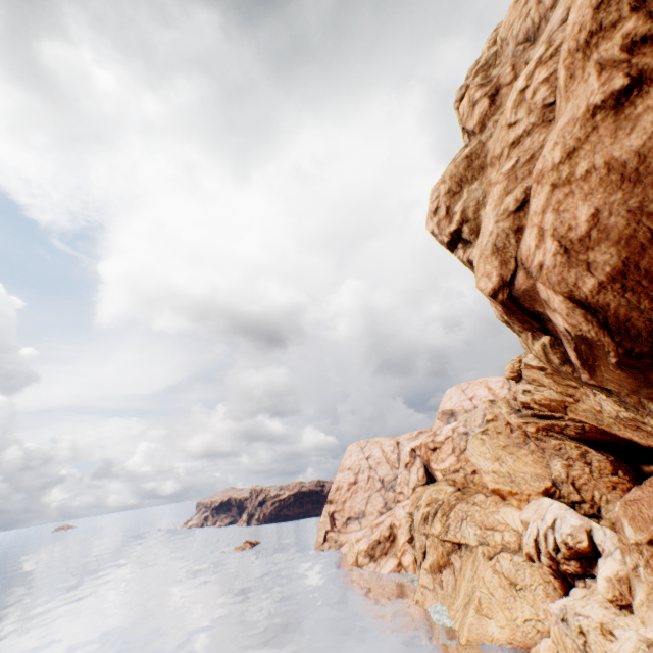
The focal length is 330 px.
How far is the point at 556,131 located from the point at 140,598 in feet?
334

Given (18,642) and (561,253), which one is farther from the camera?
(18,642)

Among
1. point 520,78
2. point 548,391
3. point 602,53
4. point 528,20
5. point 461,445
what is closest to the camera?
point 602,53

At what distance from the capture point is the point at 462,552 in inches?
2009

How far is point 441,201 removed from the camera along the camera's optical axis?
1036 cm

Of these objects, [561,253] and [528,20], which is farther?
[528,20]

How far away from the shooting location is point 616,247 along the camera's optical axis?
4.34 m

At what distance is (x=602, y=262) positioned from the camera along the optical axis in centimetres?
448

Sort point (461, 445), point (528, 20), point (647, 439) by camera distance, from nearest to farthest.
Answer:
point (528, 20) < point (647, 439) < point (461, 445)

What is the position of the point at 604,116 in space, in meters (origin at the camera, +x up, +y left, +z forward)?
(2.83, -3.76, 4.41)

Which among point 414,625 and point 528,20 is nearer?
point 528,20

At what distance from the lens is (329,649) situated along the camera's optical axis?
41938 millimetres

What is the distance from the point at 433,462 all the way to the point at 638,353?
82.3m

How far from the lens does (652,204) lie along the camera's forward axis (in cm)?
405

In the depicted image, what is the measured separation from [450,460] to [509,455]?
24.0 m

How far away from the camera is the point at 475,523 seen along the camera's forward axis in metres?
51.7

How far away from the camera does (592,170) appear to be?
4.55 meters

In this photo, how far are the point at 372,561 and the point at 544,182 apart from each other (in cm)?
8430

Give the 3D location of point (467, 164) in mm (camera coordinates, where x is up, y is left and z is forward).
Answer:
(4566, -3990, 9219)

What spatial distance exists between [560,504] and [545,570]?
776cm

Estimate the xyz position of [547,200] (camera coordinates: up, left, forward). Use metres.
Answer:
(2.00, -3.50, 5.18)

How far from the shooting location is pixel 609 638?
92.2 feet

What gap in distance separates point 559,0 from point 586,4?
4.02 meters
